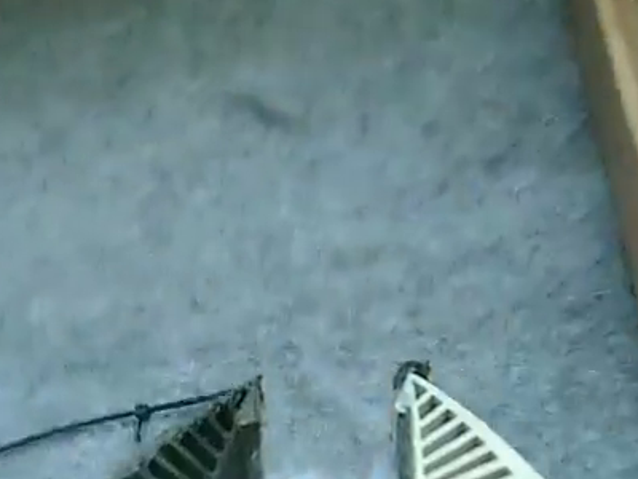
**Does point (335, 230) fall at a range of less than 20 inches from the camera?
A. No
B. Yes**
B

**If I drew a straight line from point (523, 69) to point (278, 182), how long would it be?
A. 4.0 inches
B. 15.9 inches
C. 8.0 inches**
A

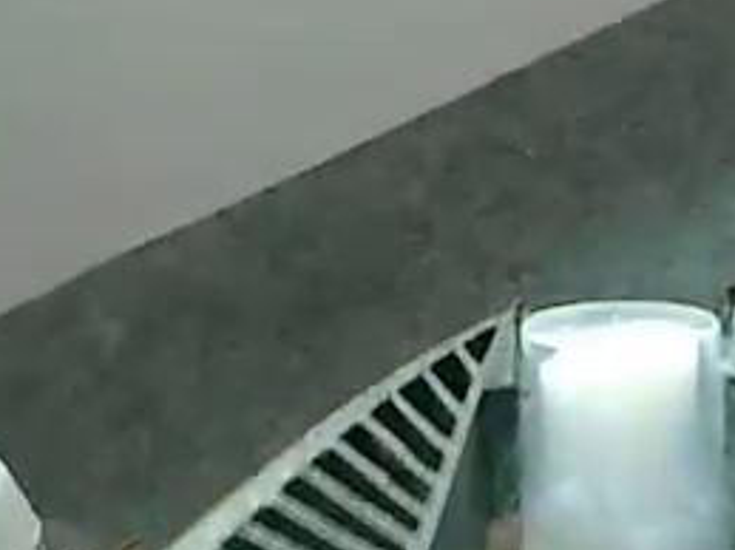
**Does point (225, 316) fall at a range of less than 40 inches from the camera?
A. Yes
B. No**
A

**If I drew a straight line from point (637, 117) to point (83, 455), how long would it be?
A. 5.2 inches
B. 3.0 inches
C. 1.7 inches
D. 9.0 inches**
D

